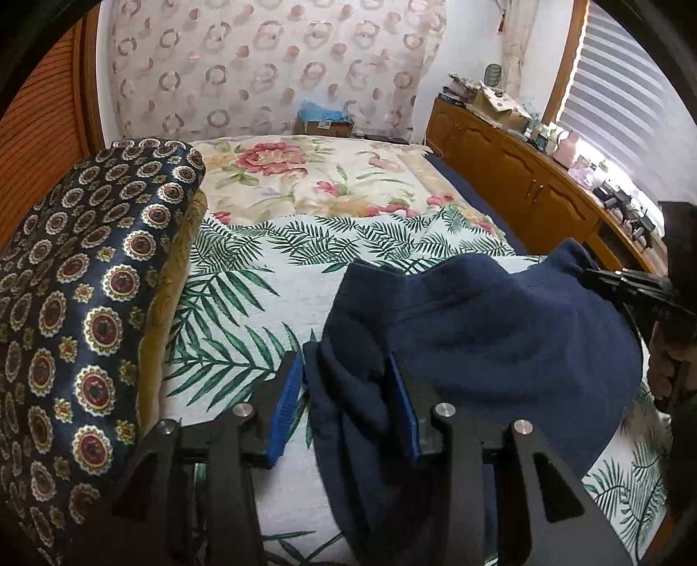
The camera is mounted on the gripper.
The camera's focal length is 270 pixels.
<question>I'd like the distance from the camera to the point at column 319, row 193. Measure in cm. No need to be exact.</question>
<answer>76</answer>
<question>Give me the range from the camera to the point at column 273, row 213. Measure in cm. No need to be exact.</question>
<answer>65</answer>
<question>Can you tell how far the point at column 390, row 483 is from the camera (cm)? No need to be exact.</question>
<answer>9</answer>
